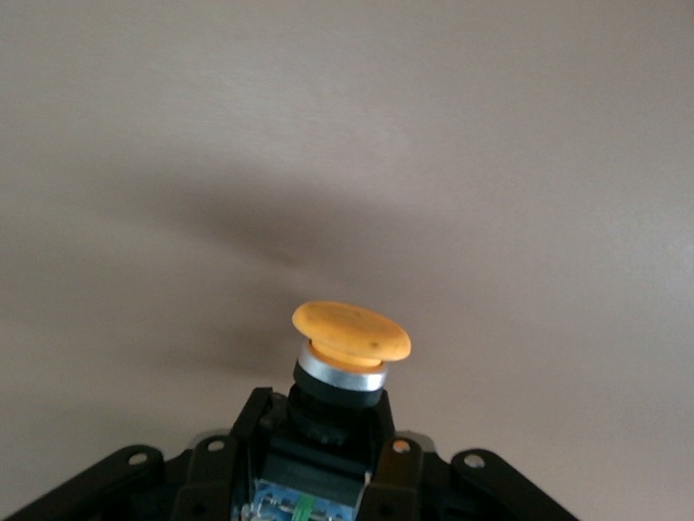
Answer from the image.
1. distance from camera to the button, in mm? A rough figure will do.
136mm.
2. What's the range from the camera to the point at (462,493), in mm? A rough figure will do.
103mm.
